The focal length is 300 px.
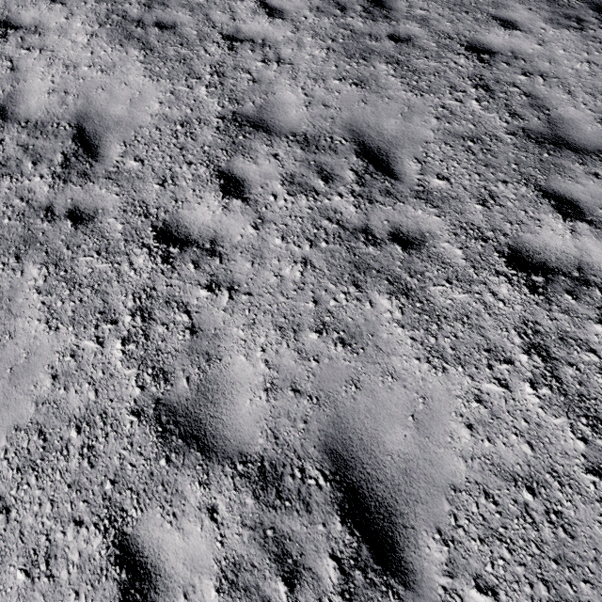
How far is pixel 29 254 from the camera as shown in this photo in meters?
3.72

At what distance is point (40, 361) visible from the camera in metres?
3.21

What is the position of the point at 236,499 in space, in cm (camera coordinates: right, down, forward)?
(-56, 173, 263)

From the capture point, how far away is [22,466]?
9.32 ft

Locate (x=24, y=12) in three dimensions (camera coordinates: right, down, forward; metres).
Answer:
(-5.16, -5.39, 5.63)

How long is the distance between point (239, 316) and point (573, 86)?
607 cm

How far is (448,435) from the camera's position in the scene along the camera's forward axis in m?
2.74

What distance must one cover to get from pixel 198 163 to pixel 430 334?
3.71 m

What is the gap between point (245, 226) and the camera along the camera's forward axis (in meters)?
3.72

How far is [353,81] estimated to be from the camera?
4.72m

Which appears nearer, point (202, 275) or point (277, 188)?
point (202, 275)

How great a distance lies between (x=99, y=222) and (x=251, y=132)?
2.41 meters

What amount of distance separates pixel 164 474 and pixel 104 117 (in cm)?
508

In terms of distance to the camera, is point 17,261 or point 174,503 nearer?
point 174,503

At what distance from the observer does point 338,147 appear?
165 inches

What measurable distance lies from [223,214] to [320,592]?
383 cm

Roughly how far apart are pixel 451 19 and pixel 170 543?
337 inches

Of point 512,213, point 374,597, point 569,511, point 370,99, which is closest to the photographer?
point 374,597

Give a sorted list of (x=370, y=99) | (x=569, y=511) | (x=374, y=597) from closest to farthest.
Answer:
1. (x=374, y=597)
2. (x=569, y=511)
3. (x=370, y=99)

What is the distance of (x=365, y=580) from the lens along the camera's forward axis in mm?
2363

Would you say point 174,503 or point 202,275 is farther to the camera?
point 202,275

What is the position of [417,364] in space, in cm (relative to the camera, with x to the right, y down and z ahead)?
(116, 63, 300)

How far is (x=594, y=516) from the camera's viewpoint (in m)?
2.45
